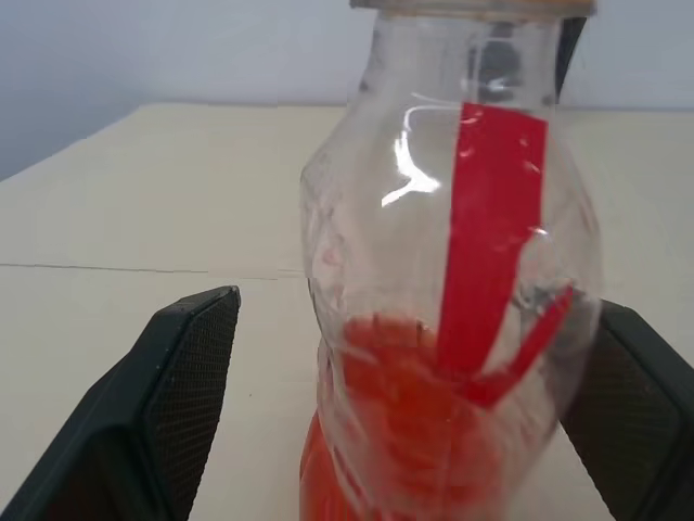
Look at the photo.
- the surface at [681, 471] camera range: 6.0 cm
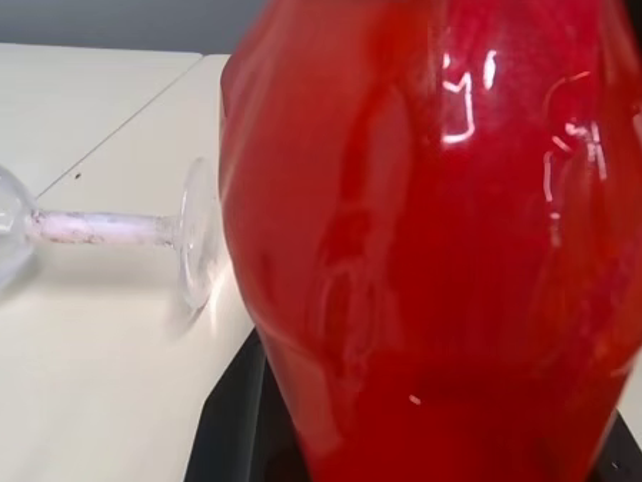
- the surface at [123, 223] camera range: 24.0 cm
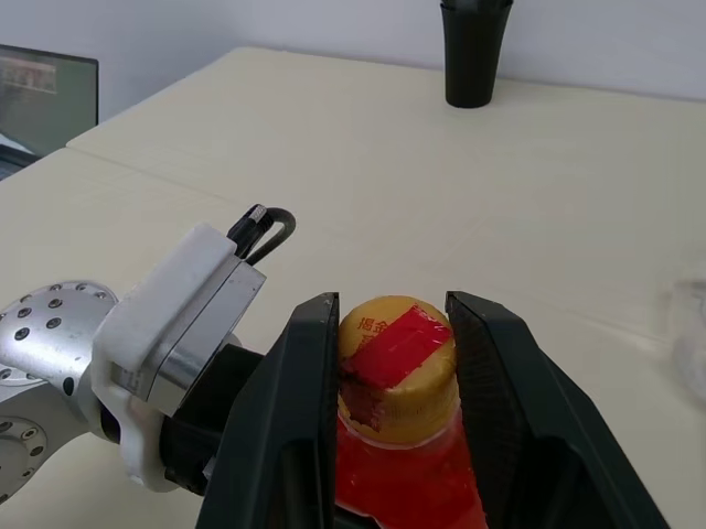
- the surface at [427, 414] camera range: 9.0 cm
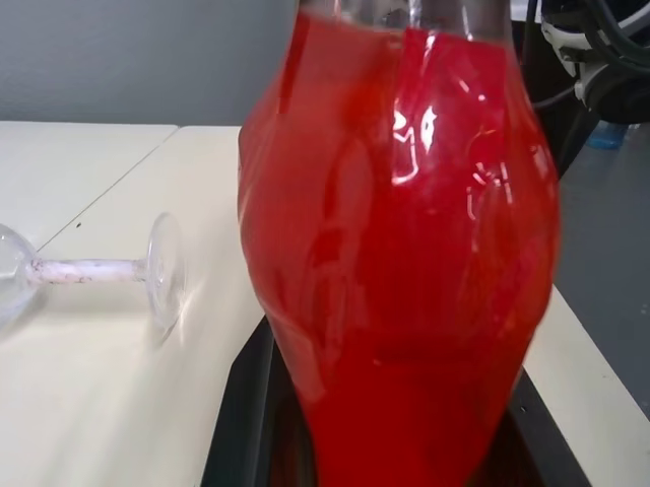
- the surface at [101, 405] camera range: 20.2 cm
